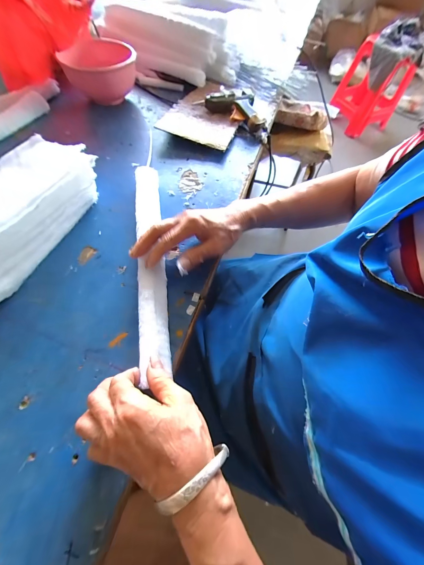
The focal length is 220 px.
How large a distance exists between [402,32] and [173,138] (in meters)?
1.84

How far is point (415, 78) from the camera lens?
1670mm

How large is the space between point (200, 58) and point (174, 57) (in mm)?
65

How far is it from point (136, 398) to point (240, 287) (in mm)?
298

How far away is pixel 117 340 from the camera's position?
0.852ft

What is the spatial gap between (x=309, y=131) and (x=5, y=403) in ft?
3.57

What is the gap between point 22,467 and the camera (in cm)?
20.3

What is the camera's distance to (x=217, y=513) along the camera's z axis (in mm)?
144

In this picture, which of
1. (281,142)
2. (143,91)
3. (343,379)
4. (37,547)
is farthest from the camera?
(281,142)

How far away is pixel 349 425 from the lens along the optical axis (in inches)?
5.02

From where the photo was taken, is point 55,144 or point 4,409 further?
point 55,144

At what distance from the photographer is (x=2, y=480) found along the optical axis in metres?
0.20

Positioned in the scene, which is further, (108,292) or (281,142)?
(281,142)

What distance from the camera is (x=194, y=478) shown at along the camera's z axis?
0.15m

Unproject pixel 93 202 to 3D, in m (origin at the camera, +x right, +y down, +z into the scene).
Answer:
(-0.189, -0.127, 0.352)

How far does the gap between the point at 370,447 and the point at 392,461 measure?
10mm

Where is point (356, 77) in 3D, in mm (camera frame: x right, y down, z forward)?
(1087, -1541, 1663)

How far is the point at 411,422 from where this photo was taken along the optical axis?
0.11 metres

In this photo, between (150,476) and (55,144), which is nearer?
(150,476)

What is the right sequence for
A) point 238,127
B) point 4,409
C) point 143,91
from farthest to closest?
point 143,91 → point 238,127 → point 4,409

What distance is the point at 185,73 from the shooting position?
20.66 inches

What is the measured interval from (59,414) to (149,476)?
13.0 cm

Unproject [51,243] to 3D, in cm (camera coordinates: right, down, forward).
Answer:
(-22.6, -5.5, 31.0)
